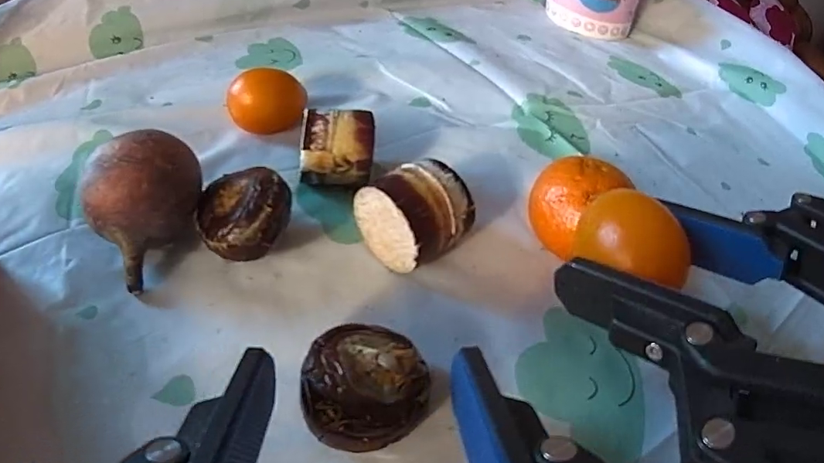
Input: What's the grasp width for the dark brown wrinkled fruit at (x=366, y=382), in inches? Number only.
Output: 1.3
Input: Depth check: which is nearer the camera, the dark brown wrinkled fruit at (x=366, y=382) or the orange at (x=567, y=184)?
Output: dark brown wrinkled fruit
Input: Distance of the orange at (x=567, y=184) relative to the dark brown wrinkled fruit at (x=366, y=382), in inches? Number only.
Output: 4.0
